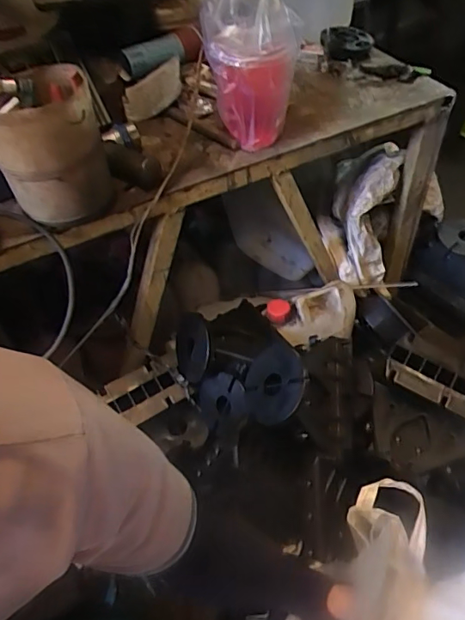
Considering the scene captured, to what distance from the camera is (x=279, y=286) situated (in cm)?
113.6

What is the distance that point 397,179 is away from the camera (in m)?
0.986

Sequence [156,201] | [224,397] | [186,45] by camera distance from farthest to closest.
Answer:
1. [186,45]
2. [224,397]
3. [156,201]

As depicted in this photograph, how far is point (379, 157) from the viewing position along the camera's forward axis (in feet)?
3.170

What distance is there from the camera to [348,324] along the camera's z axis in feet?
3.208

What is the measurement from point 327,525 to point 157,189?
1.803 feet

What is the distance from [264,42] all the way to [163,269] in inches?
13.74

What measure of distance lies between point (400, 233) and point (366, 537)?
0.659 meters

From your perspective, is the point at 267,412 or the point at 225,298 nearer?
the point at 267,412

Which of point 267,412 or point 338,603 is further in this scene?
point 267,412

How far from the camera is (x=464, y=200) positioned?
1692 mm

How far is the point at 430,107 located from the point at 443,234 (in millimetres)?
353

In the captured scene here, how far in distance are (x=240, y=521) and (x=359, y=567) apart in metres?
0.195

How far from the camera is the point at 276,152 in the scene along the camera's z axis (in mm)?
782

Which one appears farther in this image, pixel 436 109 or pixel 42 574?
pixel 436 109

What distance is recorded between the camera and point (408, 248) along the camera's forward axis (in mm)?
1105

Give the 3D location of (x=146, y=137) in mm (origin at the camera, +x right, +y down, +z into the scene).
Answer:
(-134, -271, 820)

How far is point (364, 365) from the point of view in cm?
84.8

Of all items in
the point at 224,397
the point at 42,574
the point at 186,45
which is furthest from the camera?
the point at 186,45

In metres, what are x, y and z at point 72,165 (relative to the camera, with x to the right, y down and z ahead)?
(-0.186, -0.168, 0.611)

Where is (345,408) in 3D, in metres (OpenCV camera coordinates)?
(0.188, 0.163, 0.802)

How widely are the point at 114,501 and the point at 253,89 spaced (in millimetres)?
599

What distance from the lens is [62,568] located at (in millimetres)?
289
